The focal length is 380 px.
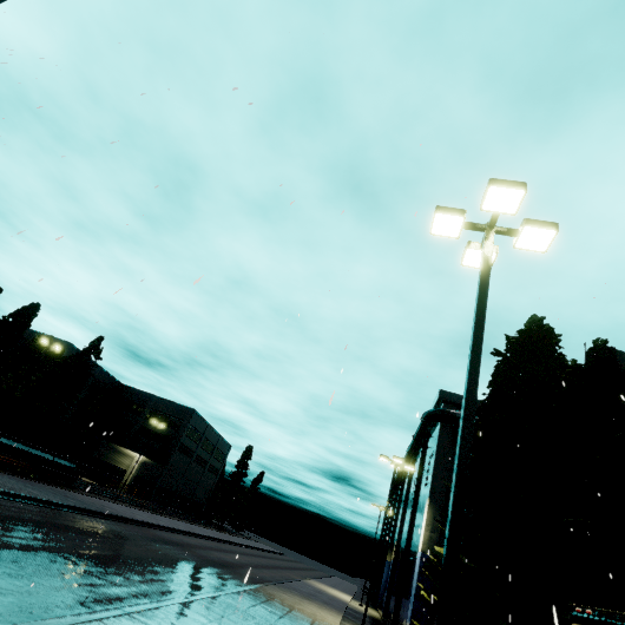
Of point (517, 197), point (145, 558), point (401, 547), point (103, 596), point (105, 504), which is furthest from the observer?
point (401, 547)

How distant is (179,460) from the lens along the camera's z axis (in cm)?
6591

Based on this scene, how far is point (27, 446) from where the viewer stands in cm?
2718

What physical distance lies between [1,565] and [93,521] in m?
14.9

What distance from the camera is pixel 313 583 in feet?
141

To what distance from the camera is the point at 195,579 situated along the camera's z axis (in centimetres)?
1923

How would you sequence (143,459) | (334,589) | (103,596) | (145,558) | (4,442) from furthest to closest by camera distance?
(143,459), (334,589), (4,442), (145,558), (103,596)

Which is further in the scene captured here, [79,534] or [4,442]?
[4,442]

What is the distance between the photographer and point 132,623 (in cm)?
934

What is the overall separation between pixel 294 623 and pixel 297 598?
31.9 feet

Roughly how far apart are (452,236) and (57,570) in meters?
14.9

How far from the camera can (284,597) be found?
79.0 feet

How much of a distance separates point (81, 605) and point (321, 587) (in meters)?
39.1

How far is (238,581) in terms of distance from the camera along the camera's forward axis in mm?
24290

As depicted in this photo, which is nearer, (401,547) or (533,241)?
(533,241)

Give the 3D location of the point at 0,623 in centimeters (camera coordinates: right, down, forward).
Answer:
(-596, 590, 732)

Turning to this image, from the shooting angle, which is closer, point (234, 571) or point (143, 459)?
point (234, 571)

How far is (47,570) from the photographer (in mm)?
11291

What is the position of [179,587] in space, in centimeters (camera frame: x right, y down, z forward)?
(-557, 1146, 1621)

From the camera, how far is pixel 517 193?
736 cm

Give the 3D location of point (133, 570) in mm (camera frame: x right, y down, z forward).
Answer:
(-7321, 10474, 15743)

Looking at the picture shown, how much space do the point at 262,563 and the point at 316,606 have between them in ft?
69.2

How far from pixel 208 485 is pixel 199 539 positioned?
141 ft
